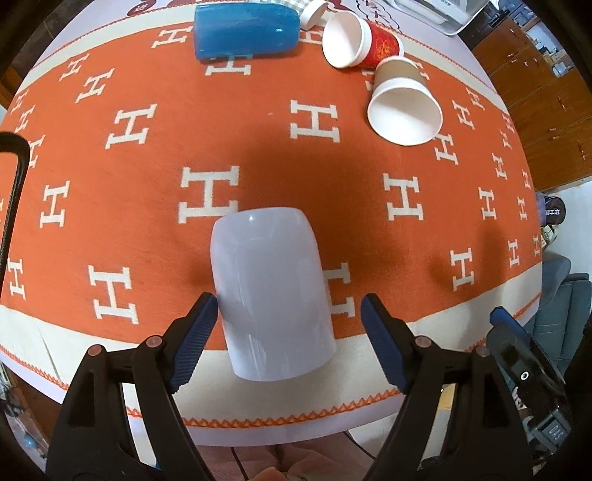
[request] How far is pixel (319,346) from where the picture was taken? Use inches.
[reply] 4.5 inches
[request] which is deeper pixel (267,352) or pixel (357,215)
[reply] Pixel (357,215)
[request] What depth does the camera see pixel (313,226) at? Use inches.
[reply] 7.0 inches
[request] Given pixel (373,71) and pixel (399,337), return the one farther from the camera.
[reply] Pixel (373,71)
[request] Say the depth of pixel (427,64). Use inches.
[reply] 10.2 inches
[request] What's the 3D distance pixel (427,64) to pixel (399,337)? Use inches.
[reply] 16.8 inches
[request] What is the true 3D distance from pixel (313,226) to pixel (267,352)? Use inches.
[reply] 4.1 inches
